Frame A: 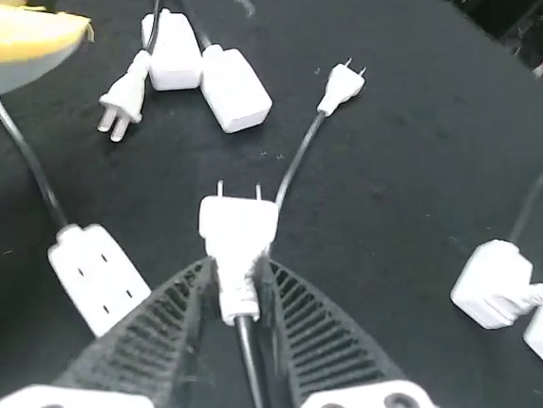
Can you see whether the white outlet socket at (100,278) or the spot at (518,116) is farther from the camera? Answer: spot at (518,116)
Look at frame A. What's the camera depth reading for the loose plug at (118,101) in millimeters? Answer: 233
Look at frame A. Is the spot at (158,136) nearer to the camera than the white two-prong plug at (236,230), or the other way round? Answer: white two-prong plug at (236,230)
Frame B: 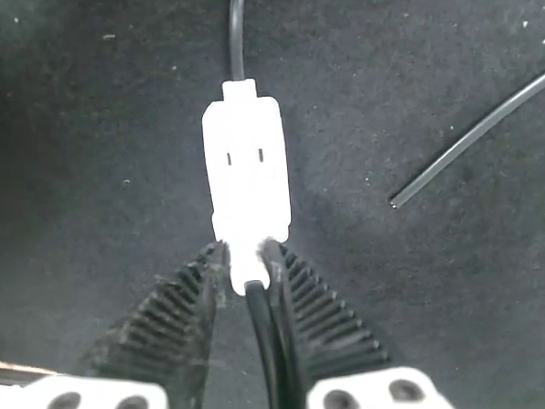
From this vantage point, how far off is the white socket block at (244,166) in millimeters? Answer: 143
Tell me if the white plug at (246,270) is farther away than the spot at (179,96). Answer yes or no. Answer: no
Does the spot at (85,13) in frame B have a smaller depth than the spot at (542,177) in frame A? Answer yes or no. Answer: yes
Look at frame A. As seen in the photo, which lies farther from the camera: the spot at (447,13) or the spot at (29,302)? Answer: spot at (447,13)
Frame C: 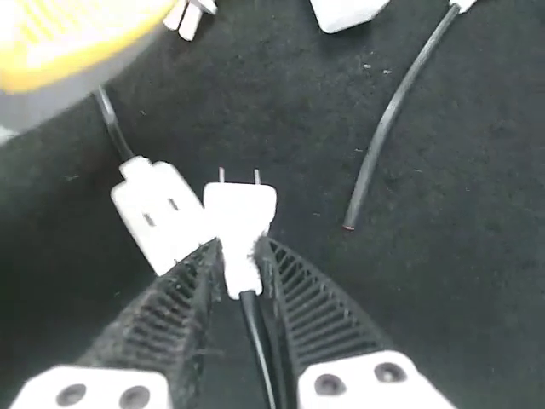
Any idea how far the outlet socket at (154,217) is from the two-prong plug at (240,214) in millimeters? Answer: 49
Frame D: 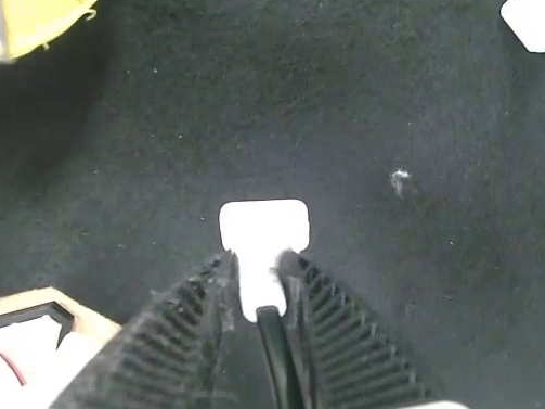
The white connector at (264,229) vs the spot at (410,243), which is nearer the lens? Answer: white connector at (264,229)
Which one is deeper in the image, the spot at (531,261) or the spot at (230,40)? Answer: spot at (531,261)
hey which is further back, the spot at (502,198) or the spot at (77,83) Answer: spot at (502,198)
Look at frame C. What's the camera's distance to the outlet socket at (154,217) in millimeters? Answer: 159
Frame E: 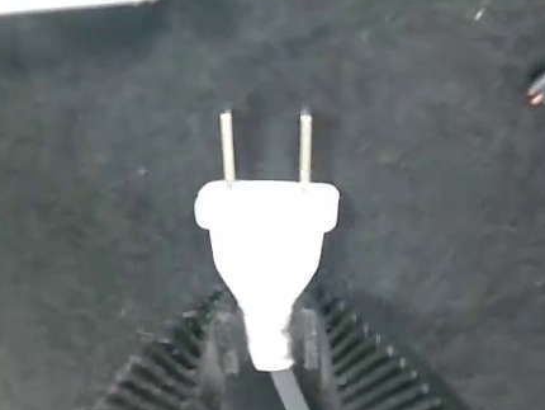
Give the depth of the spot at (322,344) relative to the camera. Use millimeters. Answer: 105
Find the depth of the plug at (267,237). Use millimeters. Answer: 104
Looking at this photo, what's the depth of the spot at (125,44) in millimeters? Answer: 96
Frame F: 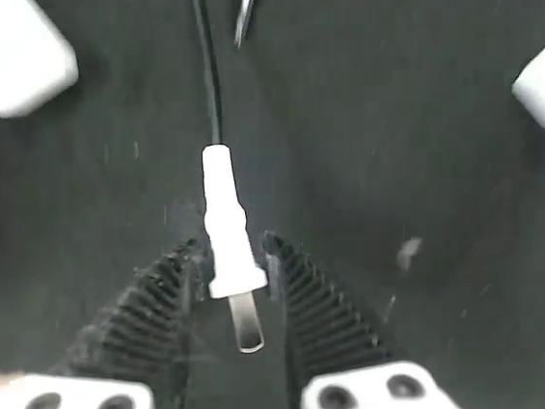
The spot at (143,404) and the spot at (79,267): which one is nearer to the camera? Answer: spot at (143,404)
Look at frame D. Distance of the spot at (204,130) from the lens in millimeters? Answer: 230
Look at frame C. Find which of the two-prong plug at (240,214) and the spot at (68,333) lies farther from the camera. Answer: spot at (68,333)
